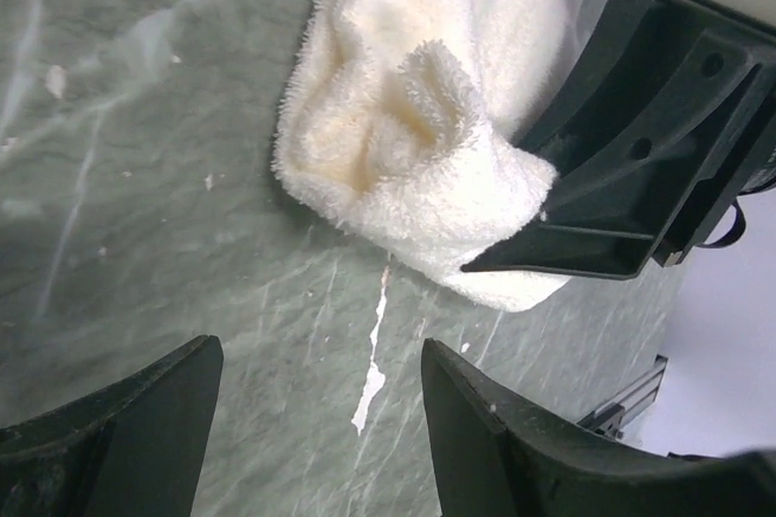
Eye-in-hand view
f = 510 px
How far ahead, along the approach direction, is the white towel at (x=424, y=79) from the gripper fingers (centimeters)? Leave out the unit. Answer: 6.3
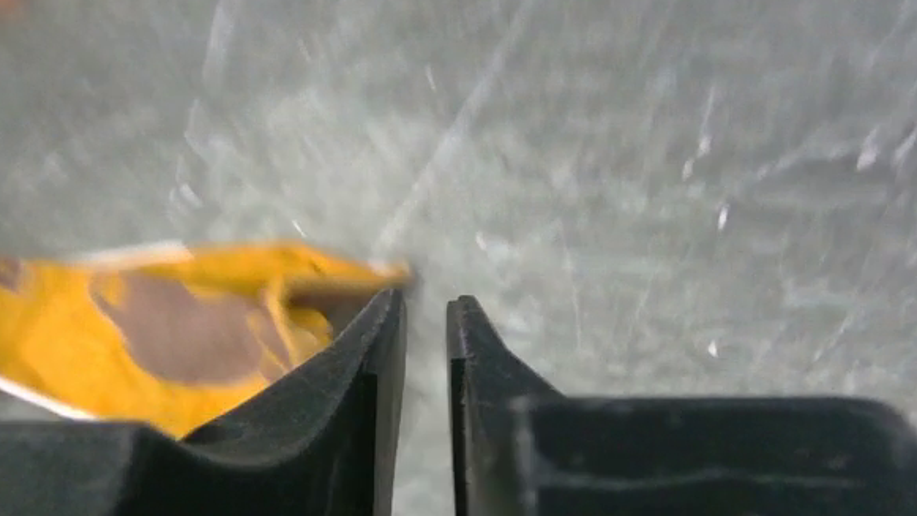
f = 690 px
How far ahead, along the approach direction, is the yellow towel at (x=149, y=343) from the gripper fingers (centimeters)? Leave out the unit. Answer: 13.2
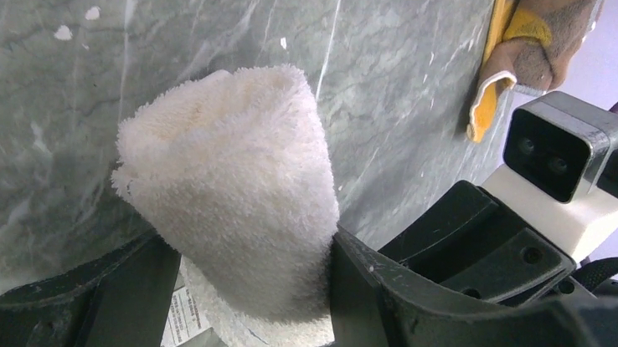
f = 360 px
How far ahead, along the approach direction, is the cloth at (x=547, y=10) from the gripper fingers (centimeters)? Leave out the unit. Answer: 24.7
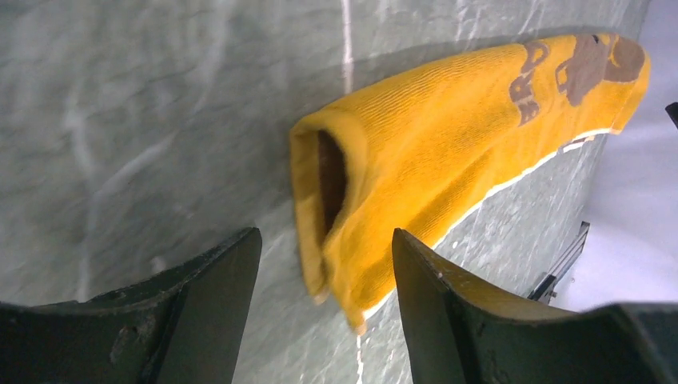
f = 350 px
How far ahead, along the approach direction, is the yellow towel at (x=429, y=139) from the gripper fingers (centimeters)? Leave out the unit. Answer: 6.5
